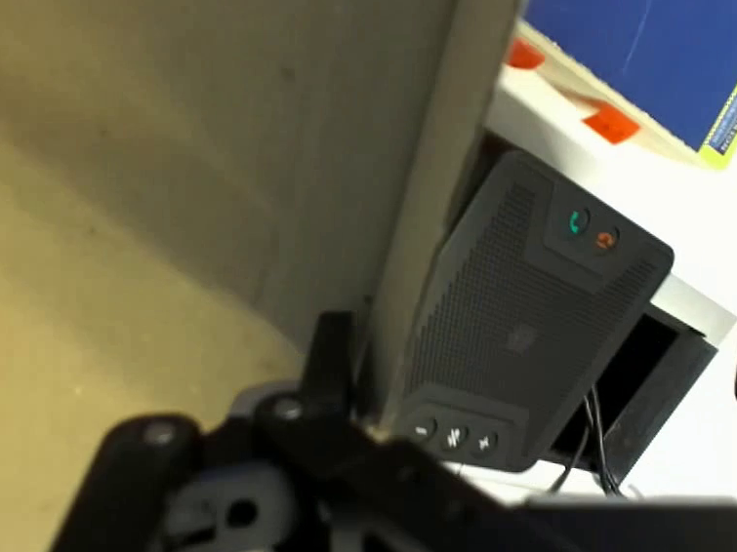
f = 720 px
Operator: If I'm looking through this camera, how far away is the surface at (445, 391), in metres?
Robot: around 0.280 metres
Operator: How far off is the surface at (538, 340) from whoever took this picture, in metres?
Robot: around 0.288 metres
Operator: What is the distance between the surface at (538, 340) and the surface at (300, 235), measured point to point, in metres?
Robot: around 0.149 metres
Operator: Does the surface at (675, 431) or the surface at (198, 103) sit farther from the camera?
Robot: the surface at (675, 431)
